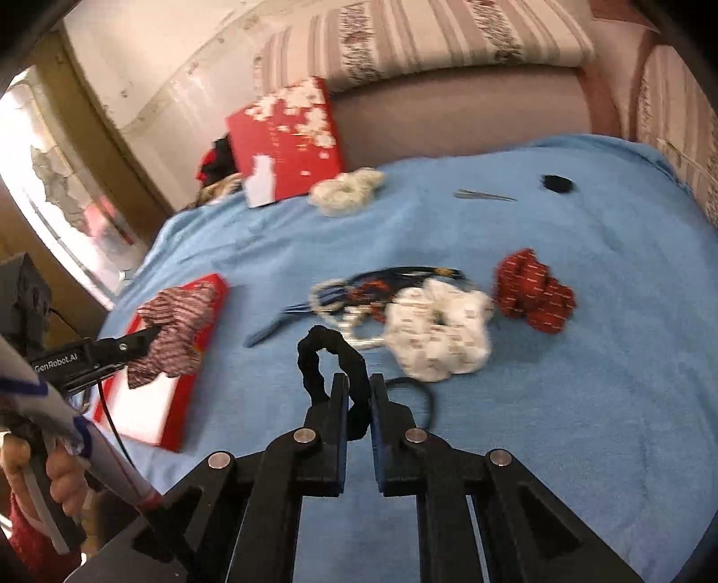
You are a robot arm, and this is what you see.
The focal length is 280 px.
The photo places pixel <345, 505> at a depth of 0.169 m.
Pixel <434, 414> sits 0.193 m from the camera.
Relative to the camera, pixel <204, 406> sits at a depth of 0.274 m.
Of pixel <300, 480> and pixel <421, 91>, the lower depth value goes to pixel <300, 480>.
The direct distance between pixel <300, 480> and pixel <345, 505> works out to 0.142 m.
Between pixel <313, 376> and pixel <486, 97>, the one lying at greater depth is pixel <486, 97>.
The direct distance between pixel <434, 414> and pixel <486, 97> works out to 0.548 m.
